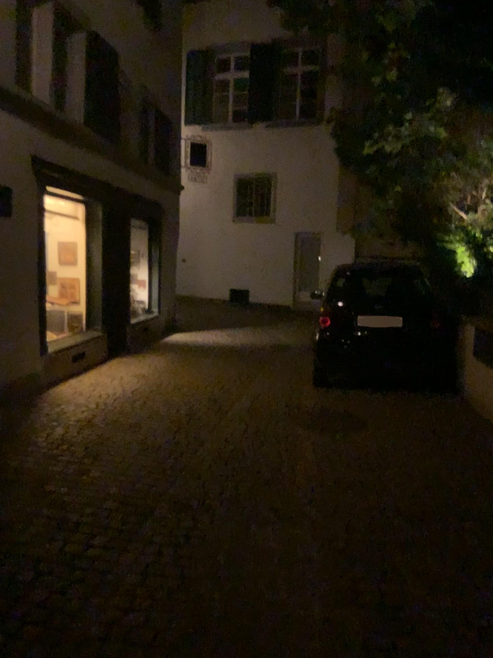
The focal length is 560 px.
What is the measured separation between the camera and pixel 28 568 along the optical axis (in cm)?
269

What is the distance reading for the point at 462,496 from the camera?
12.0ft

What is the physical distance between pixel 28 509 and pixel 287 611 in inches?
67.3

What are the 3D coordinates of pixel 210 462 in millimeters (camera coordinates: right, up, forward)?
(-265, -1067, 4211)

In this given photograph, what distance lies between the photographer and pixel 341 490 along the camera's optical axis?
3713 millimetres

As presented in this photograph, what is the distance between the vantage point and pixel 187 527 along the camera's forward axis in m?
3.18

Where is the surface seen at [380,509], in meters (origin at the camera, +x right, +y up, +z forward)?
(0.84, -1.16, 3.45)

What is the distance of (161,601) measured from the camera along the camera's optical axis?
2467 mm

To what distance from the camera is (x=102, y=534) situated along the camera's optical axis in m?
3.05

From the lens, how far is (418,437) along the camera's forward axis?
4.70 metres

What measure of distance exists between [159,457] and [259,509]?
1.14 m

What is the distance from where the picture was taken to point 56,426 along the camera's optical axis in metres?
4.72

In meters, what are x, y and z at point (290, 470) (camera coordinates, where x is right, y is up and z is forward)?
(0.33, -1.09, 4.07)

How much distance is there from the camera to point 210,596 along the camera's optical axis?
250cm
